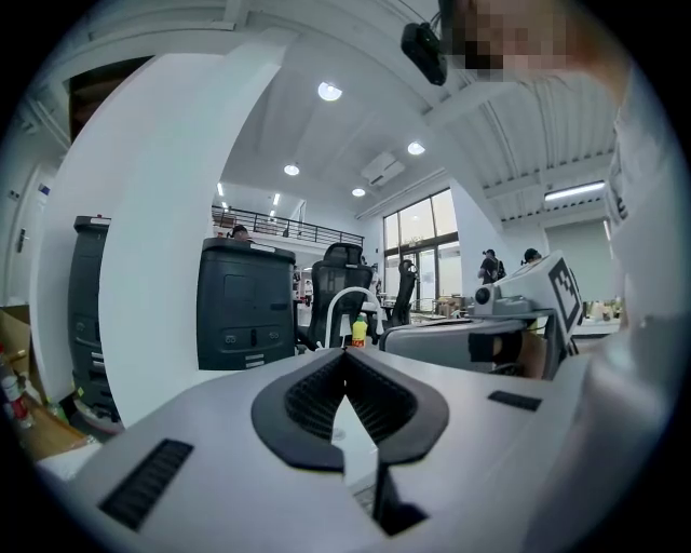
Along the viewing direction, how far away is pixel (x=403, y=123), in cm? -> 127.6 centimetres
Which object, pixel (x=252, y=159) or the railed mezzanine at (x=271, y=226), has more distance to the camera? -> The railed mezzanine at (x=271, y=226)
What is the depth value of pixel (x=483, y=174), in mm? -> 1925 millimetres
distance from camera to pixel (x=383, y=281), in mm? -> 6862 millimetres
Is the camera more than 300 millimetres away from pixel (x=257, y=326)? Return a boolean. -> True
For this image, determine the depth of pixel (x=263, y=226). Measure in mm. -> 5903 millimetres
